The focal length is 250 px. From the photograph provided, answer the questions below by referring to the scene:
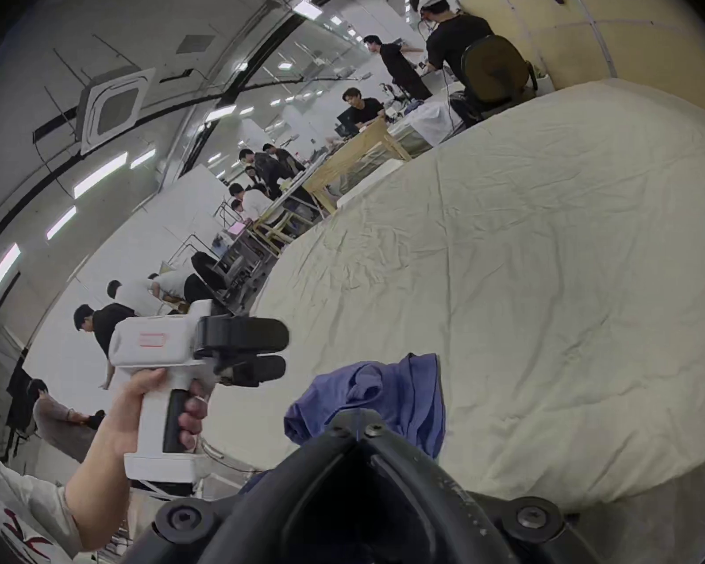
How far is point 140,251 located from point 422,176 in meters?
5.50

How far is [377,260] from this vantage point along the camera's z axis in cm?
64.2

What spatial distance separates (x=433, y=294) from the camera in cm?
43.1

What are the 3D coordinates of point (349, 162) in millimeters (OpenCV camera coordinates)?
(-15, -552, 1084)

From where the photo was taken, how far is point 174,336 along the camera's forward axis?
21.8 cm

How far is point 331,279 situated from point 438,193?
40.5 centimetres

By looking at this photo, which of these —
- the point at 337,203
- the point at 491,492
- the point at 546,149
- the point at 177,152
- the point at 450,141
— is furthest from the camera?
the point at 177,152

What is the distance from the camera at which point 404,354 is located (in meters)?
0.39

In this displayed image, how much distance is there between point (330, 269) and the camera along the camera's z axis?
0.82m

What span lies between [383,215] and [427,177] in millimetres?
201

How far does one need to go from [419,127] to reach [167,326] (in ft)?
6.94

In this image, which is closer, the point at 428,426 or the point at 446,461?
the point at 446,461

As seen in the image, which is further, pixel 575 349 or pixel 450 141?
pixel 450 141

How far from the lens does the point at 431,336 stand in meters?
0.38

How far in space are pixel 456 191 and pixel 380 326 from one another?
1.347 feet

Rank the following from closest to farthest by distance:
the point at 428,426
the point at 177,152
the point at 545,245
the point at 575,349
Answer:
the point at 575,349 < the point at 428,426 < the point at 545,245 < the point at 177,152

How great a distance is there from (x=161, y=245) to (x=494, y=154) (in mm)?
5702

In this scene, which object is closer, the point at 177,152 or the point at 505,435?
the point at 505,435

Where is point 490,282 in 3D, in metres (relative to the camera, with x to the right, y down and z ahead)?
(0.217, -0.003, 0.357)

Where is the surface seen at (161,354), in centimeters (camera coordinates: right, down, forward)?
(-19.6, 6.9, 20.2)

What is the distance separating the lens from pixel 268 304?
104.3cm

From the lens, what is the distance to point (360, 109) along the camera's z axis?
2.83 metres

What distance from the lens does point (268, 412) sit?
1.782 ft
